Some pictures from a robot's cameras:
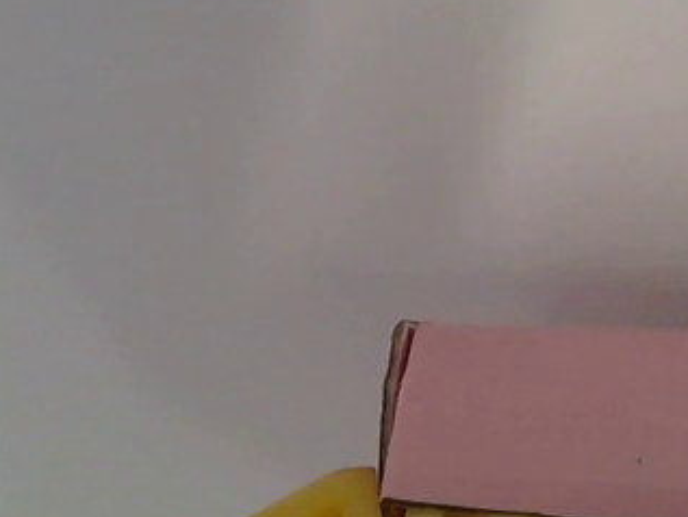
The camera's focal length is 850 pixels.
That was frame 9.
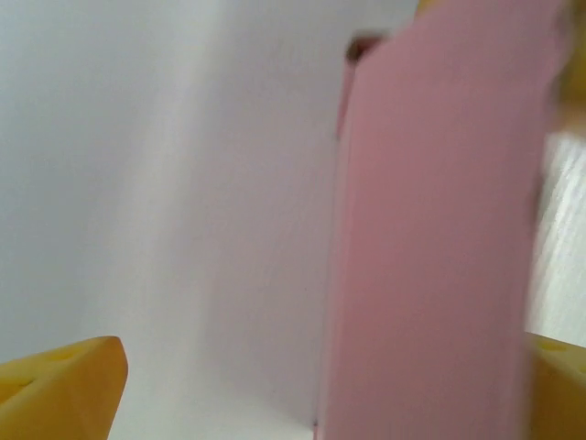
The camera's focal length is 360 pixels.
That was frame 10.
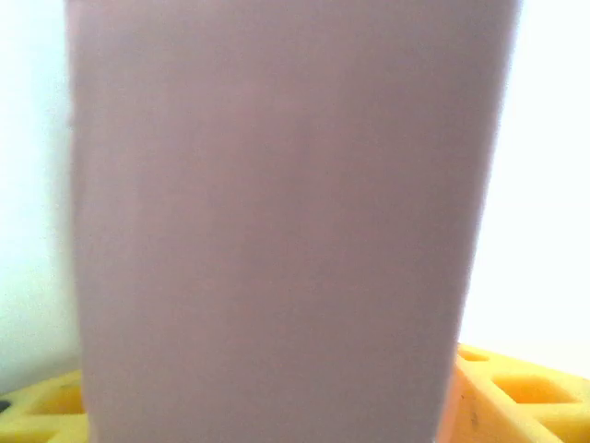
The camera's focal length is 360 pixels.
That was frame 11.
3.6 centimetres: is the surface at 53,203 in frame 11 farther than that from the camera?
yep
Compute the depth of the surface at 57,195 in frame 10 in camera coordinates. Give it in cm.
18.8 centimetres
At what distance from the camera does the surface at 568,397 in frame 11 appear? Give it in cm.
6.6 centimetres
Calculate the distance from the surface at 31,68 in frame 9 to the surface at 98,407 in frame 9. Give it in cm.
8.7 centimetres
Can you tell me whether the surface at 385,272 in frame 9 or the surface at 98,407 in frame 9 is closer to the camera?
the surface at 385,272 in frame 9
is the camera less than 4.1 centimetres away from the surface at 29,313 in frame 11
nope
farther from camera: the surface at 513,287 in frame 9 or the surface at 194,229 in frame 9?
the surface at 194,229 in frame 9
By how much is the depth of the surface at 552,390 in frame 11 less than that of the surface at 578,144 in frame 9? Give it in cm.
6.5 centimetres
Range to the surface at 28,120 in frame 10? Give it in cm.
18.6 centimetres
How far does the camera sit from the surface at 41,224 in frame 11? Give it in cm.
7.1 centimetres
